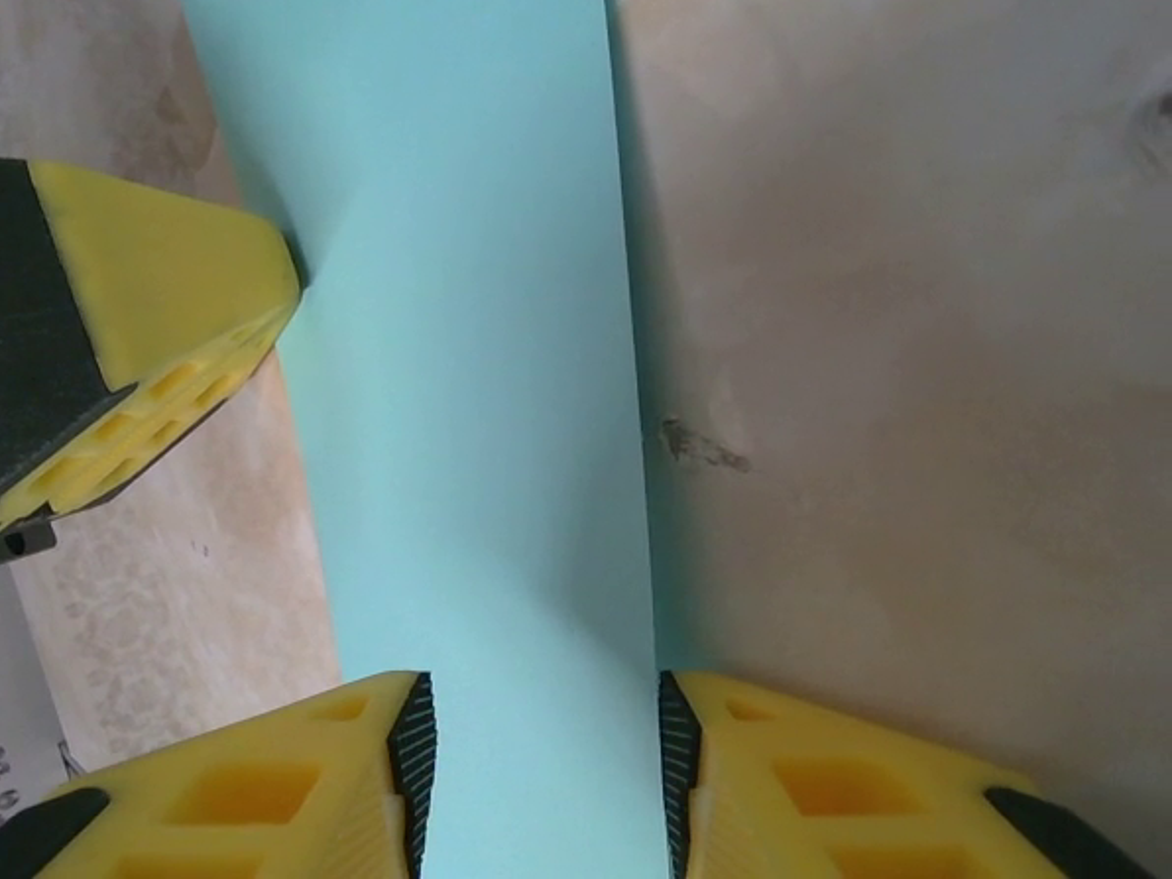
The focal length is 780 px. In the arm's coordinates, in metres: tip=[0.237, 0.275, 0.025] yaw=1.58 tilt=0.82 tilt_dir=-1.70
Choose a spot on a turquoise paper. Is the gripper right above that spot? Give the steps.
Turquoise paper: at (413, 83)
Spot straight below the gripper: (628, 654)
Offset right in the picture ≈ -0.041 m
Offset up in the picture ≈ 0.071 m
Picture right, in the arm's axes = (cos(yaw), sin(yaw)) = (cos(1.58), sin(1.58)) = (-0.009, 1.000)
Picture up, in the arm's axes = (-sin(yaw), cos(yaw)) = (-1.000, -0.009)
Move = offset right × picture right + offset up × picture up = -0.041 × (-0.009, 1.000) + 0.071 × (-1.000, -0.009) = (-0.071, -0.042) m
Goal = tip + move = (0.237, 0.275) + (-0.071, -0.042) = (0.166, 0.233) m
Length of the move = √((-0.071)² + (-0.042)²) = 0.082 m
Lined up (within 0.02 m)? 0.082 ≥ 0.02, so no
